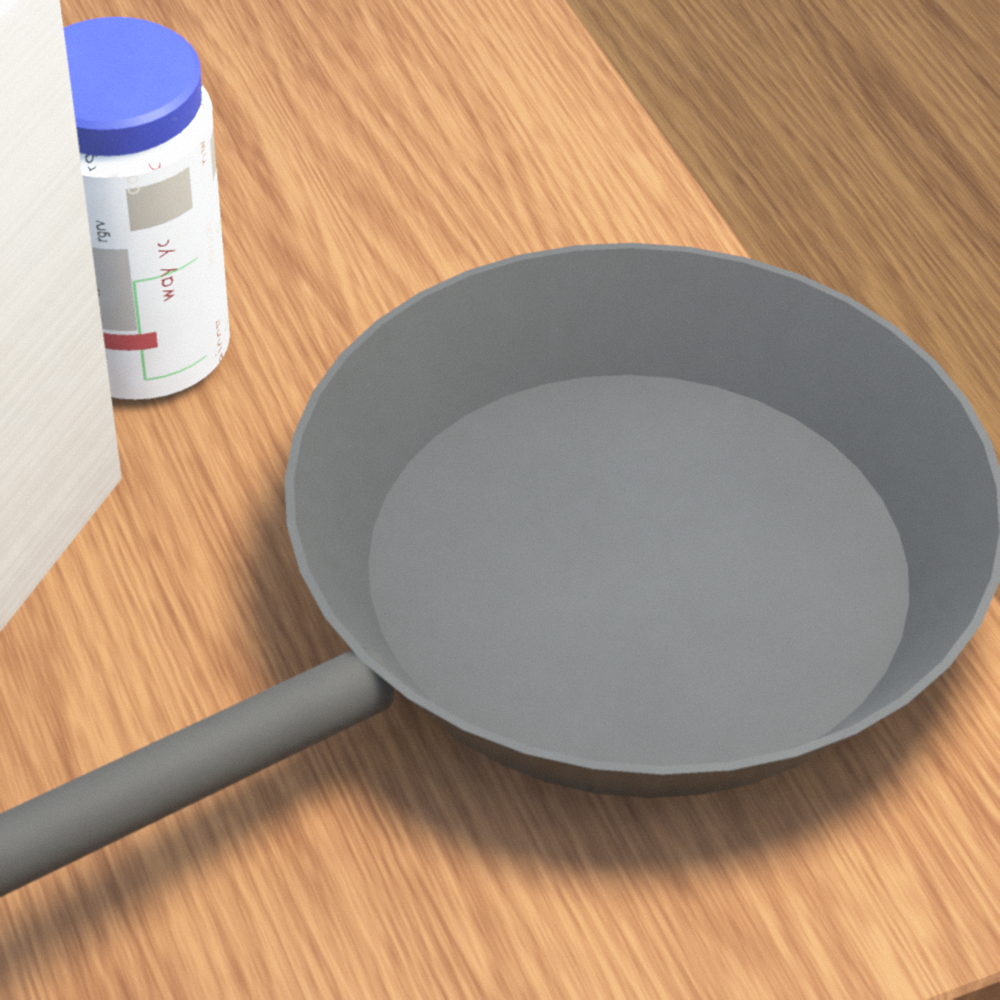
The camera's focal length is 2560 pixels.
Estimate depth: the pan at <604, 537>. I need it in cm.
89.1 centimetres.

Estimate depth: the jar at <149, 203>. I need it in cm.
86.5 centimetres.

Estimate depth: the surface at <110, 779>. I need it in cm.
74.5 centimetres.

